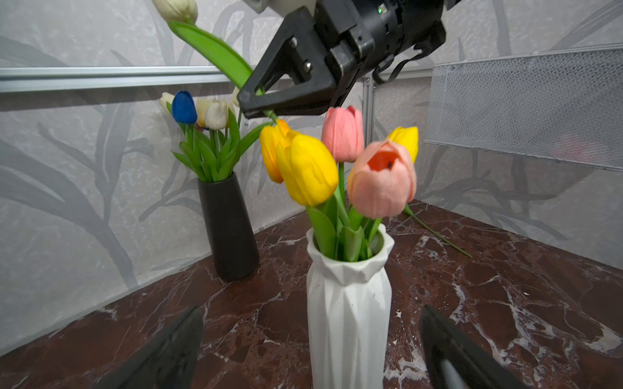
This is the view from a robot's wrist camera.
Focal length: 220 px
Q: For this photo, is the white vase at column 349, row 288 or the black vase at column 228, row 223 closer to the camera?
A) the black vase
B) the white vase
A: B
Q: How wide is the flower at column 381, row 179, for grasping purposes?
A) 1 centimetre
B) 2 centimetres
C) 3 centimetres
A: C
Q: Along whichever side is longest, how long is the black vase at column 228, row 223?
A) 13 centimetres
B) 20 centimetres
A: B
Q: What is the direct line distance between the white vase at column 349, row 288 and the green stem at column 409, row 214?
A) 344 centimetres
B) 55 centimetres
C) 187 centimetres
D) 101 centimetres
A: B
